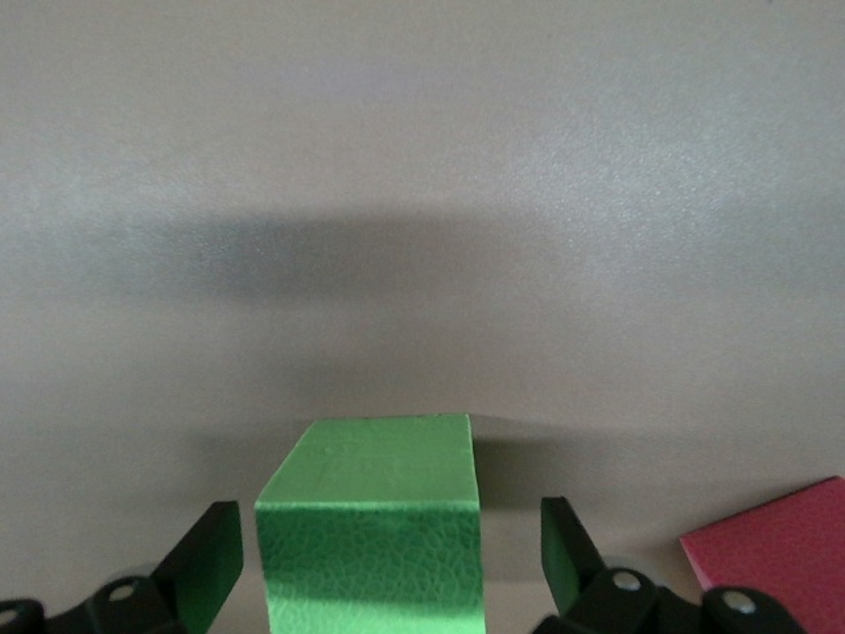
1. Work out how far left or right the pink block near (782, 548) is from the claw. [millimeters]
126 right
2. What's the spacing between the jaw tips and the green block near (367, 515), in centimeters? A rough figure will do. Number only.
3
